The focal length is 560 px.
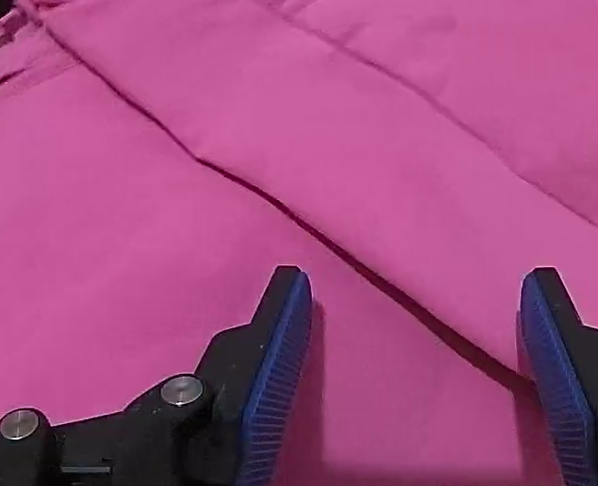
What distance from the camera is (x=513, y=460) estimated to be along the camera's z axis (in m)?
0.131

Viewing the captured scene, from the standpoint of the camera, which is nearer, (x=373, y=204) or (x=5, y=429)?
(x=5, y=429)

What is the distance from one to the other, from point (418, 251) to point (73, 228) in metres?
0.091

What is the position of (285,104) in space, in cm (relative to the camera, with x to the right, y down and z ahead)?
(-0.4, -3.8, 15.5)

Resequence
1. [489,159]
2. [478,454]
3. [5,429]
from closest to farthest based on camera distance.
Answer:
[5,429], [478,454], [489,159]

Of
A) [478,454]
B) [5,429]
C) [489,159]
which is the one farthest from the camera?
[489,159]

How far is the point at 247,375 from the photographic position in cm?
9.1

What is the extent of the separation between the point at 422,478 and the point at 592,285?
0.070 m

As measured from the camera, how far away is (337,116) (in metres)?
0.154

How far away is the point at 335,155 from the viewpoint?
14.8 centimetres

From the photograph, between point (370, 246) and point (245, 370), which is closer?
point (245, 370)

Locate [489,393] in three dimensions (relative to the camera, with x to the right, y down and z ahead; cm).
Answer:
(4.7, 4.0, 13.6)

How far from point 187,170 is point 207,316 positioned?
42mm

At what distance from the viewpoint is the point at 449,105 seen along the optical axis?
156 millimetres

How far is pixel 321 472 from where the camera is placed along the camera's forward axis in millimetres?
127

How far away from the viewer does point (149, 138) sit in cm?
15.8

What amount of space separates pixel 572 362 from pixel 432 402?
55 millimetres

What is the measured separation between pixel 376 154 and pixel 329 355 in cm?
5.5

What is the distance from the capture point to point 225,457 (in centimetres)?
7.7

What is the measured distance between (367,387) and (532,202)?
70 mm

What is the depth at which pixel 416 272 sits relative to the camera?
13.7 cm

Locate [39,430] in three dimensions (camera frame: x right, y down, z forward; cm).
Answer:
(-4.1, 3.0, 7.9)

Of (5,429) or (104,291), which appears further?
(104,291)
